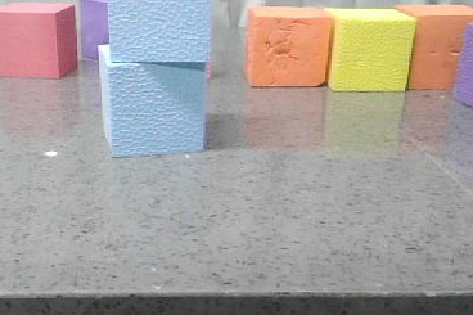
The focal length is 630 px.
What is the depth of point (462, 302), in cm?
25.5
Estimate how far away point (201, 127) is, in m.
0.393
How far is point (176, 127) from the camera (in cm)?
39.3
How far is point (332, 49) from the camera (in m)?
0.528
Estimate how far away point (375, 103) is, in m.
0.532
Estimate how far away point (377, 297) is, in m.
0.256
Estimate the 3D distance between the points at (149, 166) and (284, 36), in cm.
20.5
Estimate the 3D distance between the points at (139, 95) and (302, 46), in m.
0.211
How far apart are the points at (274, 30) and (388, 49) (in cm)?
9.4
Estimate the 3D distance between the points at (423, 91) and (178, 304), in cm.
37.7
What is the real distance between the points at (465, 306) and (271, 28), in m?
0.328
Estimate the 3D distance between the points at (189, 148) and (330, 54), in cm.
20.2
